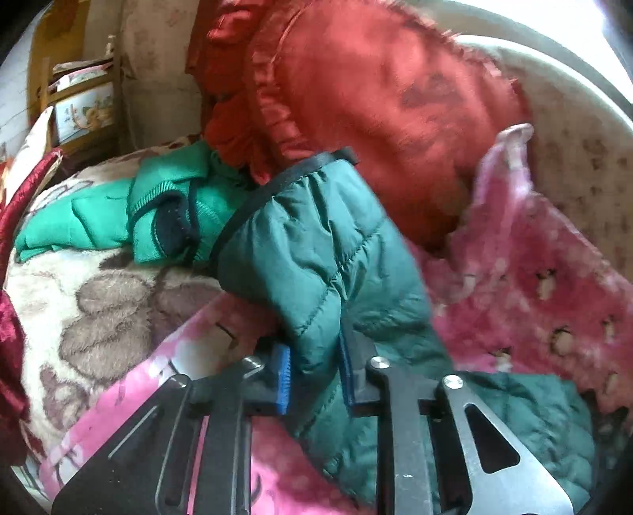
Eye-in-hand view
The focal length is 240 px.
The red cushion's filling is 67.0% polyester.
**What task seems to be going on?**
The gripper seems to be picking up or handling a quilted green piece of fabric.

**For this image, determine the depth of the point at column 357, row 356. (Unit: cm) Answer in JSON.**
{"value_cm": 8.5}

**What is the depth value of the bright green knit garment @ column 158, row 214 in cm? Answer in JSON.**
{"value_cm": 15.2}

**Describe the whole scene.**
A dark two-fingered gripper reaches over a pile of fabric items, with a quilted dark green piece at its jaws. Around it are a bright green item, pink printed fabric, a shiny red ruffled cushion and a cream floral cloth. A small wooden rack or shelf stands in the upper left.

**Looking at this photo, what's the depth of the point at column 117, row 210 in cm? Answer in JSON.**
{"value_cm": 15.9}

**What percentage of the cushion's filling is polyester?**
The red cushion's filling is 67.0% polyester.

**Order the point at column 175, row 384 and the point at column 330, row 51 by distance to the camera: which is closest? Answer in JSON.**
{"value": "point at column 175, row 384"}

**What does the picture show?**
A robotic gripper is positioned over a quilted green piece of fabric among colourful cloths and a red cushion.

